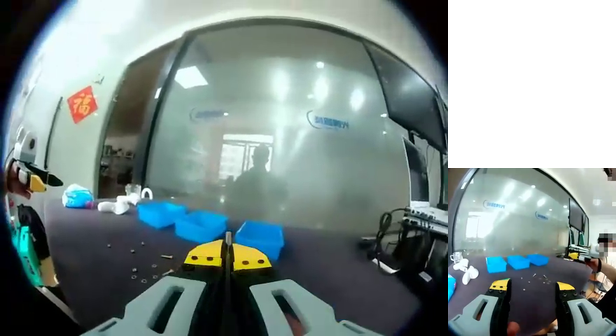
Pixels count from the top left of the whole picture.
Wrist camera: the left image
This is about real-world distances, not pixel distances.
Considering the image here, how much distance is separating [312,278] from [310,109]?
721 mm

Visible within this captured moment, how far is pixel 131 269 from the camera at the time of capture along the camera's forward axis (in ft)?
0.587

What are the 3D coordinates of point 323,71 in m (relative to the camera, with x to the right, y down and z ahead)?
(0.551, -0.610, 0.603)

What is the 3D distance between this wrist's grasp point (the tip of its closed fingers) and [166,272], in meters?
0.202

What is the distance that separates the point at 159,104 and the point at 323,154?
3.488ft

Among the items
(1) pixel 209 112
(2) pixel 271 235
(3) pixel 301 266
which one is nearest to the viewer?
(3) pixel 301 266

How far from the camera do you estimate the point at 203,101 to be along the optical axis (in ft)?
2.637

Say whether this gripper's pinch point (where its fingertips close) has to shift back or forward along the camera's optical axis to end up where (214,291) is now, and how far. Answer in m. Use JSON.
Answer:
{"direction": "back", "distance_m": 0.075}

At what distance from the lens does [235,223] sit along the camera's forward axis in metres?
0.611

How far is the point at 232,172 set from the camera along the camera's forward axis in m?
0.725

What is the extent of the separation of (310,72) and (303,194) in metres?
0.700

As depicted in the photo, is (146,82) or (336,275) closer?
(336,275)

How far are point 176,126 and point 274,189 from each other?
683mm

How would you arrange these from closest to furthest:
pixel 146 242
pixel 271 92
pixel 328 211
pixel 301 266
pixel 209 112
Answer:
pixel 301 266 < pixel 146 242 < pixel 328 211 < pixel 271 92 < pixel 209 112

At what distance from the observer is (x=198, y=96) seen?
81.9 cm

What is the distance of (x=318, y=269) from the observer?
250 millimetres

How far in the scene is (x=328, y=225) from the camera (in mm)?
574

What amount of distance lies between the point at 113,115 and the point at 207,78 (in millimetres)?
1261

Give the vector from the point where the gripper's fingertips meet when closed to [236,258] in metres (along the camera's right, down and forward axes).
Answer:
(-0.008, -0.001, -0.045)

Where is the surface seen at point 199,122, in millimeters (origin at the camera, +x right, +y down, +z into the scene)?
(-185, -285, 799)

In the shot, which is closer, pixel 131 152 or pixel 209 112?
pixel 209 112

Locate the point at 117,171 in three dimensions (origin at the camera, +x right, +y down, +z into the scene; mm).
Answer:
(-1154, -10, 1173)

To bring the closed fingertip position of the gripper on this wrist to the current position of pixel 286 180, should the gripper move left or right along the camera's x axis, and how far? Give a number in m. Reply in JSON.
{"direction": "right", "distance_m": 0.238}

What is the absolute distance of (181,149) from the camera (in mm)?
821

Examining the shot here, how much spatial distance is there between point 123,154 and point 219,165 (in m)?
1.068

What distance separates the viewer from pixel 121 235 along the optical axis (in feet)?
0.931

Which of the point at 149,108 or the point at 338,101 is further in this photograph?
the point at 149,108
